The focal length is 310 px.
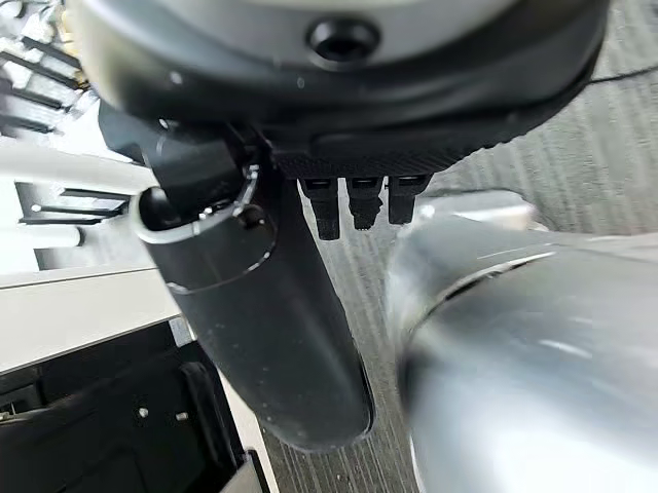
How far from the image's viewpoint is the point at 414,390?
0.121 metres

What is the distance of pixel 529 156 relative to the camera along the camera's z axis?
54.6 centimetres

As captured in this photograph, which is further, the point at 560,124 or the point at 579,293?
the point at 560,124

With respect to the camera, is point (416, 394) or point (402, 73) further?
point (416, 394)

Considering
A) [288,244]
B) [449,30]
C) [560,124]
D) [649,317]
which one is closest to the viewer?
[449,30]

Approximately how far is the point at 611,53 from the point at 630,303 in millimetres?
674

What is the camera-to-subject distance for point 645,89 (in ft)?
1.640

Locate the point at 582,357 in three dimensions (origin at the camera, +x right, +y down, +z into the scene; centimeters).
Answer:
(7.3, 2.9, 8.8)

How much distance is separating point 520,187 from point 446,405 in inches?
22.36

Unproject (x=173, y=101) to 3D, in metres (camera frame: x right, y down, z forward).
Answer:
(-0.023, -0.023, 0.046)

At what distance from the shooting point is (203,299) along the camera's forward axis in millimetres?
63

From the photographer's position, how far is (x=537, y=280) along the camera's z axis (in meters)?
0.123

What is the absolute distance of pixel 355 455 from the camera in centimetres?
67.3

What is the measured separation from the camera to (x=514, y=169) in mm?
552

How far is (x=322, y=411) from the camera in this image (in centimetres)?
9.1

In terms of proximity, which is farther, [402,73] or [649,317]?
[649,317]

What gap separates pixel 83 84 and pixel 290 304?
1.008 m

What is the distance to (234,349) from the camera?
0.072 m

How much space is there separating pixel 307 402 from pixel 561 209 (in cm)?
62.3

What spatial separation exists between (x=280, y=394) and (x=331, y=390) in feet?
0.047

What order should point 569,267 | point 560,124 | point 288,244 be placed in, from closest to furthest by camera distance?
1. point 288,244
2. point 569,267
3. point 560,124

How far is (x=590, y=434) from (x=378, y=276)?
22.01 inches

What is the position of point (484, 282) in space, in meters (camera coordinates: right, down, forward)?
(0.070, 0.012, 0.137)
